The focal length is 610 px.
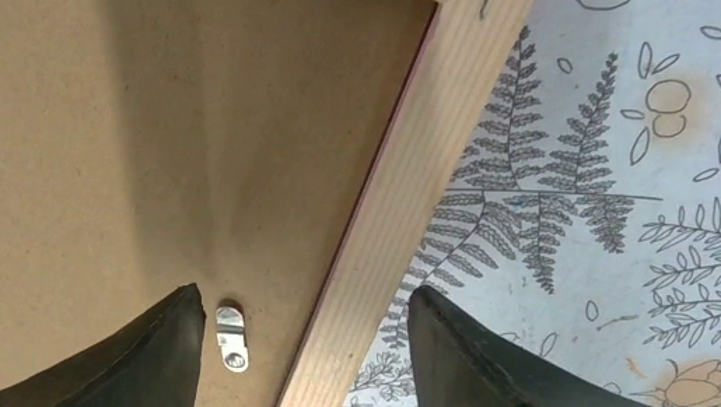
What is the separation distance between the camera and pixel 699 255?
0.154 meters

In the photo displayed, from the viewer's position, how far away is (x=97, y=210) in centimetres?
15.5

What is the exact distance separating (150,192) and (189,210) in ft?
0.036

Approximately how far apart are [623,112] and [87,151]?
0.128m

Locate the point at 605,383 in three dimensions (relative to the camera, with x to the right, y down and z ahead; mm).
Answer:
(68, 50, 173)

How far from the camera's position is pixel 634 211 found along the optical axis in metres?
0.150

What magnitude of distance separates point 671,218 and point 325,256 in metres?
0.084

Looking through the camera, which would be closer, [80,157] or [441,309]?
[441,309]

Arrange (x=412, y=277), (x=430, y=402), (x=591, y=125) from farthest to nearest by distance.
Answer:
(x=412, y=277)
(x=591, y=125)
(x=430, y=402)

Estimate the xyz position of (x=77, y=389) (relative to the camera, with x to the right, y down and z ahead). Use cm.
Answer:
(-3.8, 2.5, 7.8)

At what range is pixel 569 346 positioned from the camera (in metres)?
0.168

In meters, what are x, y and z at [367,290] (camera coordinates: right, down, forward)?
(0.001, 0.021, 0.149)

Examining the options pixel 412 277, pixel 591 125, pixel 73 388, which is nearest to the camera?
pixel 73 388

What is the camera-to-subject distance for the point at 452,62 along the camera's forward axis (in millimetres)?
126

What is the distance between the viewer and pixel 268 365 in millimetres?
173

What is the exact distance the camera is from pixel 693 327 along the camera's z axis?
0.163m

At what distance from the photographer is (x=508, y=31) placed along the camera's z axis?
0.122 meters

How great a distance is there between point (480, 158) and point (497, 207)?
0.045 ft

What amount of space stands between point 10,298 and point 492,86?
0.147m

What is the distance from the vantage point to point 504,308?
0.165m

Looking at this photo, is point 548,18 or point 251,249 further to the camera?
point 251,249

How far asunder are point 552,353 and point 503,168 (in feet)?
0.187

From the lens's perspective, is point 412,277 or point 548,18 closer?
point 548,18
